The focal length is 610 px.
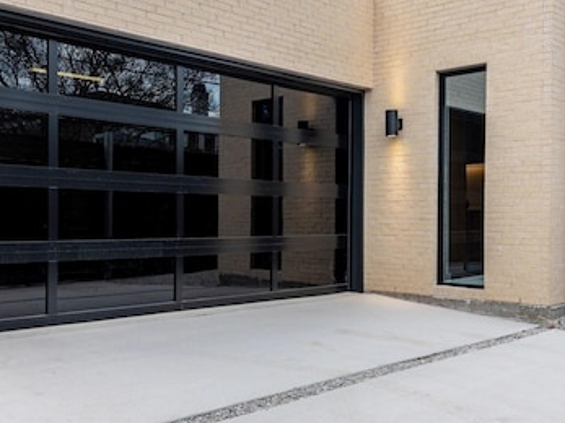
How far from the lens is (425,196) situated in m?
7.68

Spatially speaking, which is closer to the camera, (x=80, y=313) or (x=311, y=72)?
(x=80, y=313)

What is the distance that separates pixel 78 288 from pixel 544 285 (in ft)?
15.9

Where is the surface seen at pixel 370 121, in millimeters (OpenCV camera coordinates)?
(1187, -1226, 8335)

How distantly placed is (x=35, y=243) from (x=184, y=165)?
71.9 inches

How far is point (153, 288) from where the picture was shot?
20.6ft

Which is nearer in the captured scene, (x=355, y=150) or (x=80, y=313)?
(x=80, y=313)

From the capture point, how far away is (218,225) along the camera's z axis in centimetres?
686

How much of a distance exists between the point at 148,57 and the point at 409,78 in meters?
3.45

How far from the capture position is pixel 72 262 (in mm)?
5586

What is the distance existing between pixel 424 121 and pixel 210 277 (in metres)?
3.32

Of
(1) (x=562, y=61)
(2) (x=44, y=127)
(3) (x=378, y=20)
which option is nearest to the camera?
(2) (x=44, y=127)

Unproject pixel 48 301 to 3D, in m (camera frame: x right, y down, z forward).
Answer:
(-2.14, 0.82, 5.46)

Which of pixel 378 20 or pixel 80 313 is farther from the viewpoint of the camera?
pixel 378 20

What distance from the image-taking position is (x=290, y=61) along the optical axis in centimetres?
734

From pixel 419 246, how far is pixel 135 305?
3620 mm

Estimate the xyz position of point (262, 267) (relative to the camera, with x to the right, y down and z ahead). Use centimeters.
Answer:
(-24, 68, 737)

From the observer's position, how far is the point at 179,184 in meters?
6.45

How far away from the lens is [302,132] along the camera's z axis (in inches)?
309

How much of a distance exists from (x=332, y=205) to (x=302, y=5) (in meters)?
2.59

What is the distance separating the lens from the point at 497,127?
708 cm

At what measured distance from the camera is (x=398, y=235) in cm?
794

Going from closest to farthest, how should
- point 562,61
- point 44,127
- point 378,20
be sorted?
point 44,127, point 562,61, point 378,20
